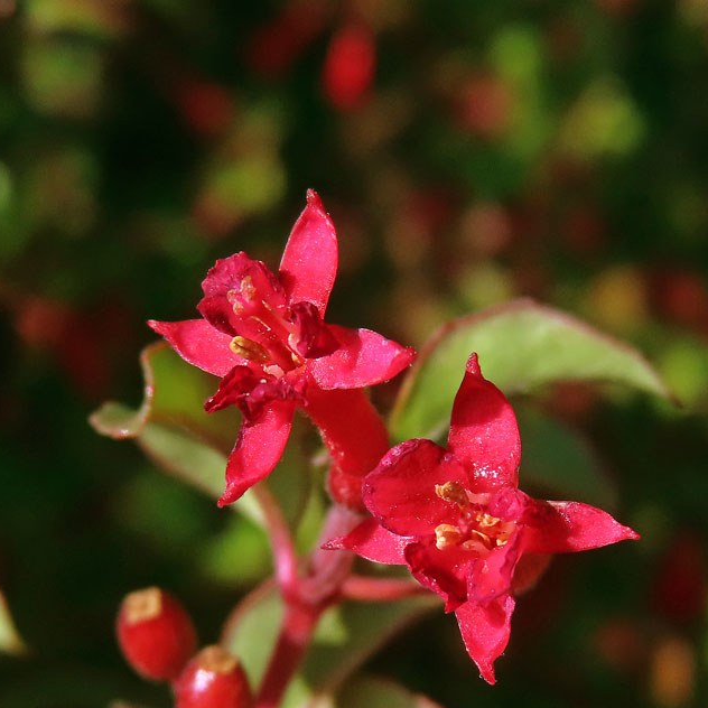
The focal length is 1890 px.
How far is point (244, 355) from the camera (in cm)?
8.4
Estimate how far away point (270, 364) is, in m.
0.08
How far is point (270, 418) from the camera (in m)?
0.08
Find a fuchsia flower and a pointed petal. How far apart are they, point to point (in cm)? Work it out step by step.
Fuchsia flower: at (471, 518), depth ≈ 8.4 cm
Pointed petal: at (484, 431), depth ≈ 8.2 cm
Difference across the image ≈ 0.4 cm
Depth difference = 8.4 − 8.2 = 0.2 cm
Straight-line distance = √(difference across the image² + depth difference²) = √(0.4² + 0.2²) = 0.4 cm
